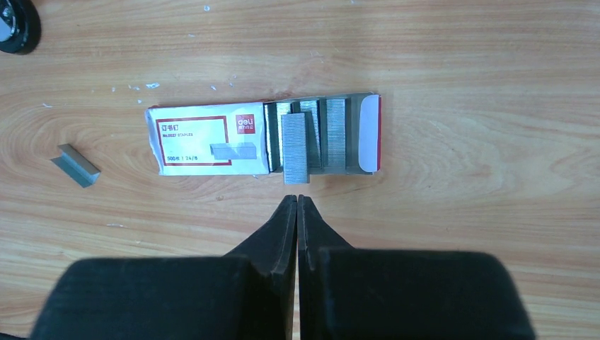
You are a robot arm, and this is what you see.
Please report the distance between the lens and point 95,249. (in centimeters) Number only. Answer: 21.8
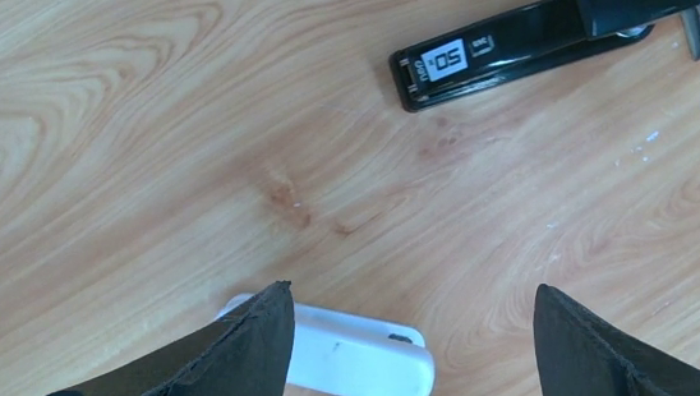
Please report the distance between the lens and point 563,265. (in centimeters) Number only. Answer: 30.2
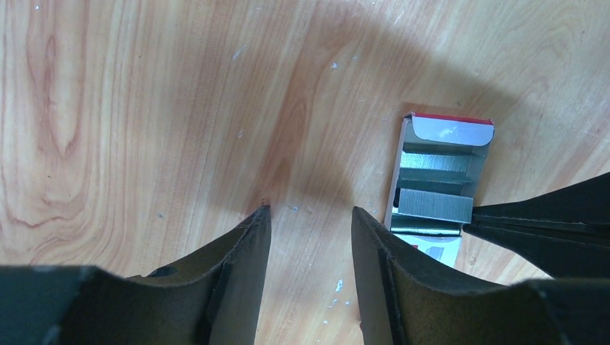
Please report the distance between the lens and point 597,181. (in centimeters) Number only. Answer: 9.2
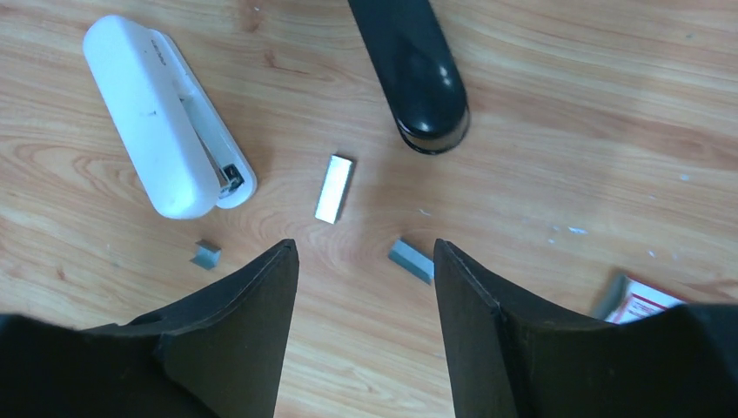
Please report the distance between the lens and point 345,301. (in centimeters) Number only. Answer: 22.3
